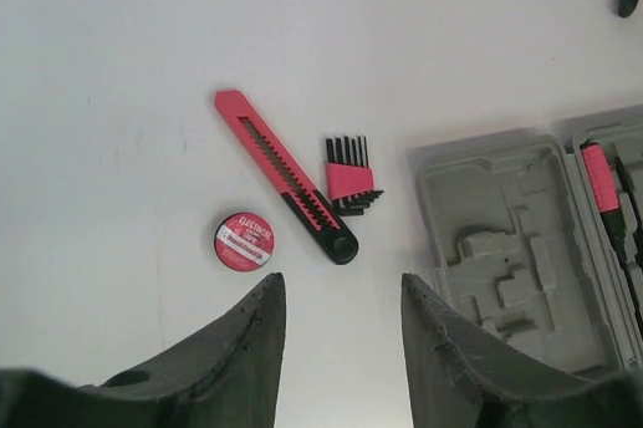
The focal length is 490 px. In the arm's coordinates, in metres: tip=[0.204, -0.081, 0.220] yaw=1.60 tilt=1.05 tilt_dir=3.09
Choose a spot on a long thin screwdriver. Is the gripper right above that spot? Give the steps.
Long thin screwdriver: pixel (616, 227)
Where the gripper would land: (309, 298)
Offset right in the image ~ 0.236 m
Offset up in the image ~ 0.053 m
Image right, in the arm's axes = (cos(yaw), sin(yaw)) = (cos(1.60), sin(1.60)) = (-0.029, 1.000)
Image up, in the arm's axes = (-sin(yaw), cos(yaw)) = (-1.000, -0.029)
Move = offset right * image right + offset up * image up = 0.236 * (-0.029, 1.000) + 0.053 * (-1.000, -0.029) = (-0.060, 0.234) m
Goal = tip + move = (0.204, -0.081) + (-0.060, 0.234) = (0.144, 0.153) m
Length of the move = sqrt((-0.060)**2 + 0.234**2) = 0.242 m
Lined up (within 0.02 m)? 0.242 >= 0.02, so no
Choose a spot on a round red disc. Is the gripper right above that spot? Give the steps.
Round red disc: pixel (244, 241)
Where the gripper would land: (309, 298)
Offset right in the image ~ -0.047 m
Offset up in the image ~ 0.040 m
Image right, in the arm's axes = (cos(yaw), sin(yaw)) = (cos(1.60), sin(1.60)) = (-0.029, 1.000)
Image up, in the arm's axes = (-sin(yaw), cos(yaw)) = (-1.000, -0.029)
Move = offset right * image right + offset up * image up = -0.047 * (-0.029, 1.000) + 0.040 * (-1.000, -0.029) = (-0.039, -0.048) m
Goal = tip + move = (0.204, -0.081) + (-0.039, -0.048) = (0.165, -0.129) m
Length of the move = sqrt((-0.039)**2 + (-0.048)**2) = 0.062 m
Lined up (within 0.02 m)? 0.062 >= 0.02, so no
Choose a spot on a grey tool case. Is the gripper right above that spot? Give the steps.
Grey tool case: pixel (582, 239)
Where the gripper would land: (309, 298)
Offset right in the image ~ 0.207 m
Offset up in the image ~ 0.043 m
Image right, in the arm's axes = (cos(yaw), sin(yaw)) = (cos(1.60), sin(1.60)) = (-0.029, 1.000)
Image up, in the arm's axes = (-sin(yaw), cos(yaw)) = (-1.000, -0.029)
Move = offset right * image right + offset up * image up = 0.207 * (-0.029, 1.000) + 0.043 * (-1.000, -0.029) = (-0.049, 0.206) m
Goal = tip + move = (0.204, -0.081) + (-0.049, 0.206) = (0.155, 0.125) m
Length of the move = sqrt((-0.049)**2 + 0.206**2) = 0.212 m
Lined up (within 0.02 m)? 0.212 >= 0.02, so no
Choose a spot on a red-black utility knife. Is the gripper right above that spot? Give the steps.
Red-black utility knife: pixel (285, 173)
Where the gripper would land: (309, 298)
Offset right in the image ~ -0.019 m
Offset up in the image ~ 0.091 m
Image right, in the arm's axes = (cos(yaw), sin(yaw)) = (cos(1.60), sin(1.60)) = (-0.029, 1.000)
Image up, in the arm's axes = (-sin(yaw), cos(yaw)) = (-1.000, -0.029)
Move = offset right * image right + offset up * image up = -0.019 * (-0.029, 1.000) + 0.091 * (-1.000, -0.029) = (-0.090, -0.022) m
Goal = tip + move = (0.204, -0.081) + (-0.090, -0.022) = (0.114, -0.103) m
Length of the move = sqrt((-0.090)**2 + (-0.022)**2) = 0.093 m
Lined up (within 0.02 m)? 0.093 >= 0.02, so no
